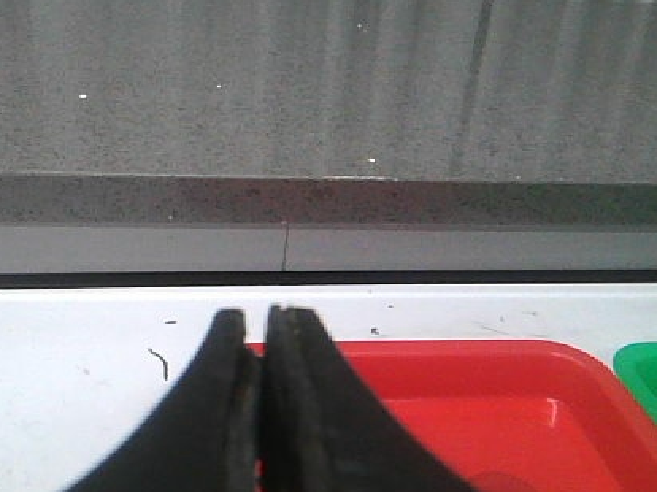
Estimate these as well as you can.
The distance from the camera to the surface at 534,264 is 65.9 centimeters.
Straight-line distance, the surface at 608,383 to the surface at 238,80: 43.2 centimeters.
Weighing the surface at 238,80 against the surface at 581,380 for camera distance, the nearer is the surface at 581,380.
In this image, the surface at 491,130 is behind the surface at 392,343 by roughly 17.9 centimeters.
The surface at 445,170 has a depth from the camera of 61.0 centimeters.
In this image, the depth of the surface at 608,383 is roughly 50.5 centimeters.
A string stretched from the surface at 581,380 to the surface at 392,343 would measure 11.9 centimeters.
